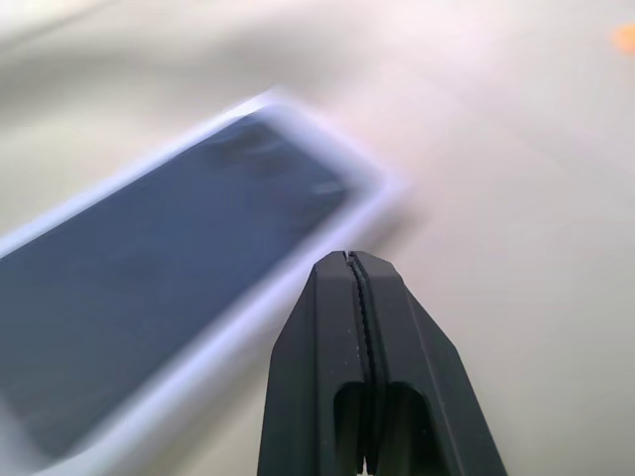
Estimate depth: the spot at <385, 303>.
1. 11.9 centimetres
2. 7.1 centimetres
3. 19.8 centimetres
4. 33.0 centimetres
2. 7.1 centimetres
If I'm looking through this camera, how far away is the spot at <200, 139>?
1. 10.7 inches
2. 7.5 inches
2. 7.5 inches
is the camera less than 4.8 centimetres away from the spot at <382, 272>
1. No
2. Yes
1. No
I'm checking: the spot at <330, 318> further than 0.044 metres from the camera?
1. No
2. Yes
2. Yes
